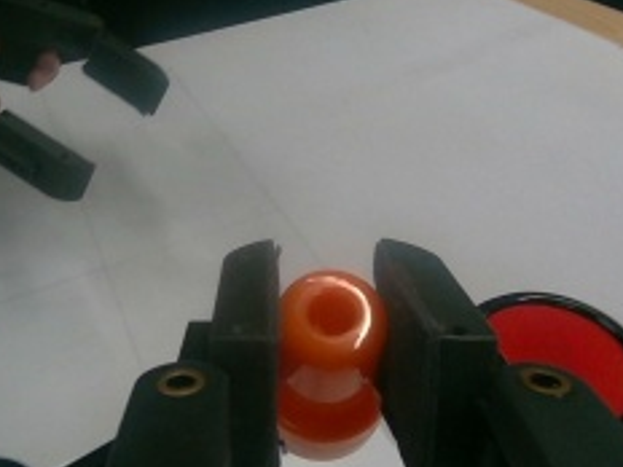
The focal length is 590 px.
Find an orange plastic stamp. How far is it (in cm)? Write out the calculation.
Location: (334, 318)
Edge pixels: (328, 458), (336, 273)
Apparent span = sqrt((336 - 328)^2 + (458 - 273)^2) = 185 px
Real span: about 3.0 cm
Distance from the camera = focal length * real span / apparent span = 590 * 3.0 / 185 = 9.6 cm
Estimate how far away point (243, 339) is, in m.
0.07
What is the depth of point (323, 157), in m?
0.34
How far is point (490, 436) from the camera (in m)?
0.07
